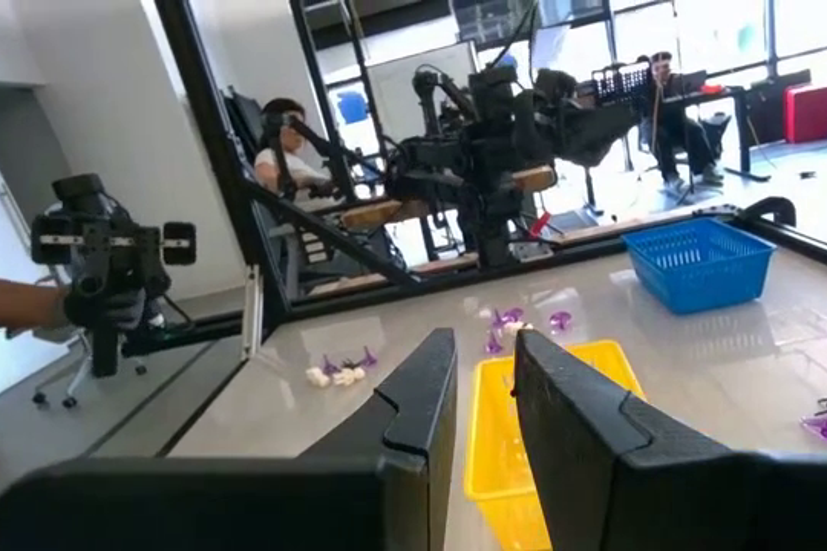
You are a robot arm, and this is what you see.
(1) Which half of the frame is the worse place to drop a tool that must not touch the small purple trinket @ (824, 426), right or left?
Solution: right
(2) To grab the small purple trinket @ (824, 426), should the gripper move toward the left or right side of the image?
Solution: right
